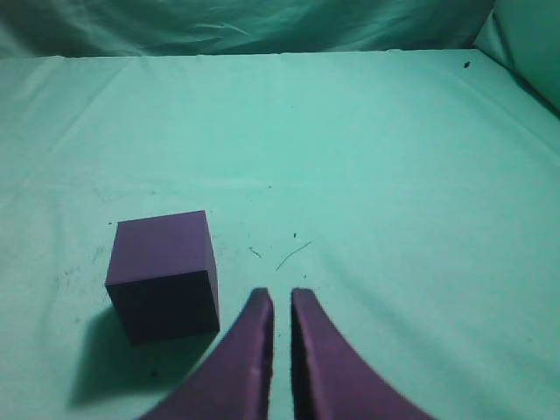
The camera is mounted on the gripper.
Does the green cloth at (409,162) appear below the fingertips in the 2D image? No.
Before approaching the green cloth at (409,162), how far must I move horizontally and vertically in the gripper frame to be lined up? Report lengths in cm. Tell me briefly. Move the gripper 13.0 centimeters right and 6.9 centimeters down.
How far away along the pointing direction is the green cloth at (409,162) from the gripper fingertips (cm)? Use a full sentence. The green cloth at (409,162) lies ahead of the gripper tips, along the gripper axis, by 28.2 centimeters.
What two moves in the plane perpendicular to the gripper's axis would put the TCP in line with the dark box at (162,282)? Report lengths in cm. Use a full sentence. It's 6.2 centimeters left and 6.9 centimeters down in the gripper's frame.
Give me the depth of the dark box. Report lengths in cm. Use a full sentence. The range from the camera to the dark box is 23.6 centimeters.
